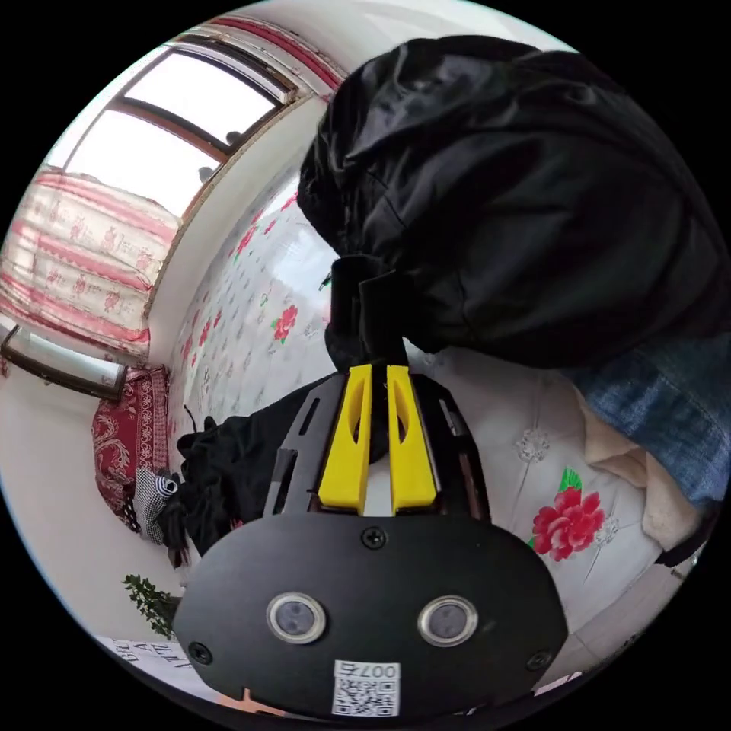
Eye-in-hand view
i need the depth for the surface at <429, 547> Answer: 1.7 inches, roughly.
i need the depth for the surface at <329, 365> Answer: 16.6 inches, roughly.
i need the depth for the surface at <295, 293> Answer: 22.5 inches, roughly.
